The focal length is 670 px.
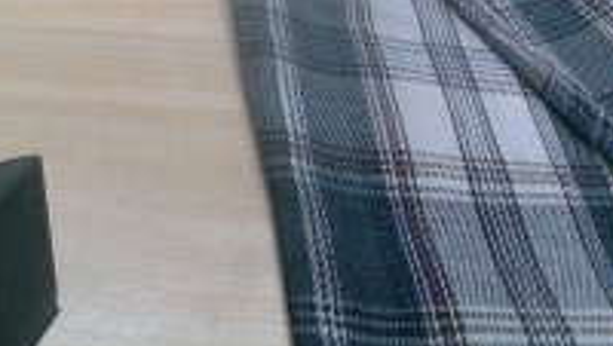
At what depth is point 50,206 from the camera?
0.144m

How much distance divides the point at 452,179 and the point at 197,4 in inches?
3.33

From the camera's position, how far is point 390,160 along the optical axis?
0.559ft

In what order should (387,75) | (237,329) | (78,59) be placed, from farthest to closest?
(387,75) → (78,59) → (237,329)

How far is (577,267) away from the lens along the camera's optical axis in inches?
6.69

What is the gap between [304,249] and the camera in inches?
5.97

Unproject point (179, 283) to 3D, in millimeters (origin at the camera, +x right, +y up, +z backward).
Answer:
(-28, -24, -144)

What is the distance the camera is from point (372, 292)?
0.150 meters

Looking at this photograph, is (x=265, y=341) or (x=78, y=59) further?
(x=78, y=59)

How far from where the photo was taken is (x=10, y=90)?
6.12 inches

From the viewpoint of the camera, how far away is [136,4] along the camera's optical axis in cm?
17.8

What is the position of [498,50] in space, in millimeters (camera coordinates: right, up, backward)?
(58, 37, -203)

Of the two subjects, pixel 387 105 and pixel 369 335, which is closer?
pixel 369 335

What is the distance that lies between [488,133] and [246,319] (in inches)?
3.39

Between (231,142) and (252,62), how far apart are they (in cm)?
2.4

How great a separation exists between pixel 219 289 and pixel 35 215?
0.205 ft

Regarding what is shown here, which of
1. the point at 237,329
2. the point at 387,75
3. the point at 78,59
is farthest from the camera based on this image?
the point at 387,75

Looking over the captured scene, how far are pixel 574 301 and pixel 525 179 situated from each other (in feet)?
0.112

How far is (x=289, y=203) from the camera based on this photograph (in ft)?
0.514

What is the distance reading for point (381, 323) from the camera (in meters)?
0.147

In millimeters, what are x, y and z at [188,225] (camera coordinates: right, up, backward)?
(-27, -12, -151)

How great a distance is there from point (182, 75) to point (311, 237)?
0.181 ft

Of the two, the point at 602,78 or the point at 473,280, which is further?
the point at 602,78
